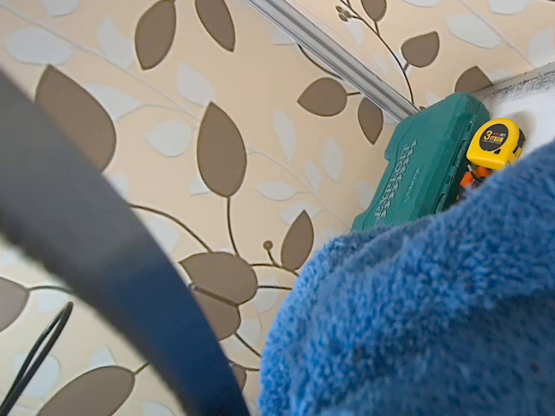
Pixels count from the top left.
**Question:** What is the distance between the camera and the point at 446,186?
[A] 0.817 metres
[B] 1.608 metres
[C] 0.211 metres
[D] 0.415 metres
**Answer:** D

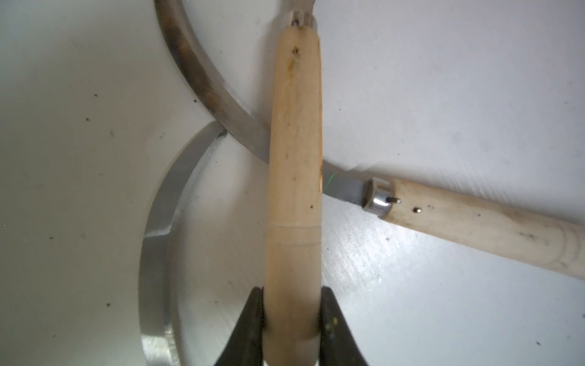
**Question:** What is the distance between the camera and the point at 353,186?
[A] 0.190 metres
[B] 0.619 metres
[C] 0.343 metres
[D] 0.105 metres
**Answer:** D

